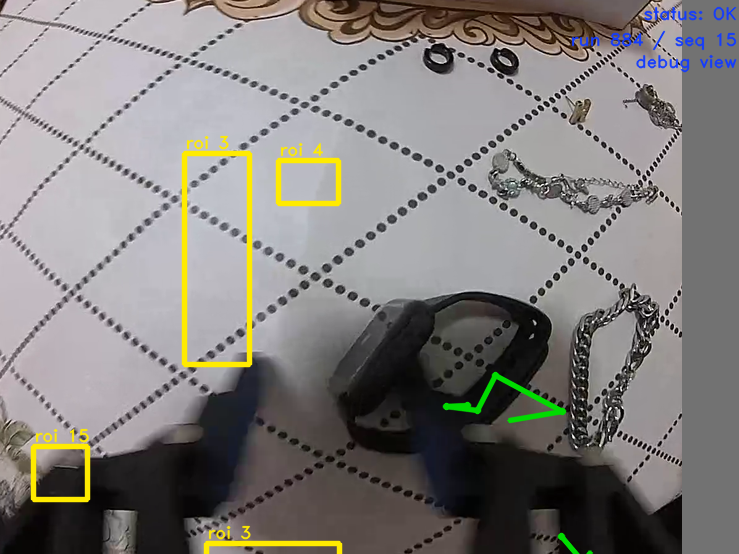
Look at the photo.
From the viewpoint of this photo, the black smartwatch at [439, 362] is 131 mm away.
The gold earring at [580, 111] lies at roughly 138 mm from the camera.
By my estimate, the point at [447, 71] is 139 mm from the camera.
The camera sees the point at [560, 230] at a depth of 134 mm.
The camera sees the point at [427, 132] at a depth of 137 mm.
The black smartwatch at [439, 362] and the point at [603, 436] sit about 92 mm from each other.
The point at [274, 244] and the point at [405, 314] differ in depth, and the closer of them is the point at [405, 314].
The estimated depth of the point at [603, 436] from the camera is 128 mm.
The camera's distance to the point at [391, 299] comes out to 133 mm.
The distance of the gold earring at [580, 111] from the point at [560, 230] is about 62 mm.
